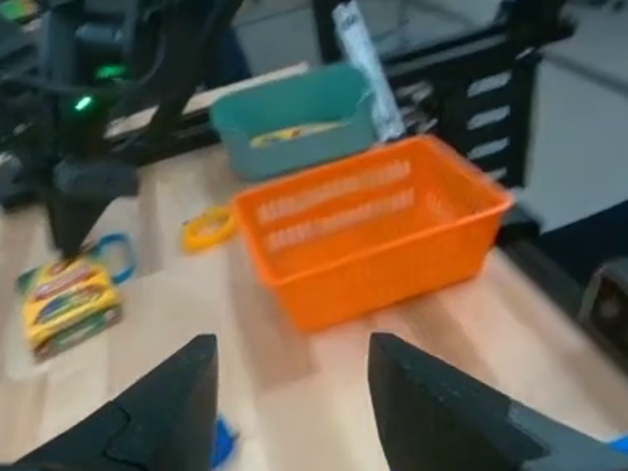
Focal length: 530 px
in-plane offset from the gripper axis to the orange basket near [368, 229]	80 millimetres right, 61 millimetres down
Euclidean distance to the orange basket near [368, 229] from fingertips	314 millimetres
